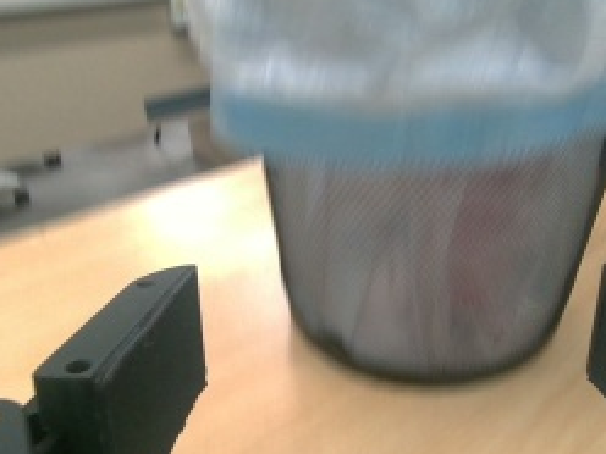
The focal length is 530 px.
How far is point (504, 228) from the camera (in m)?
0.249
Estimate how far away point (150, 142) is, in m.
2.377
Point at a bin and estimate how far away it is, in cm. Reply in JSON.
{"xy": [436, 267], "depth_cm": 25.9}
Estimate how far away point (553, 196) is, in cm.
25.0
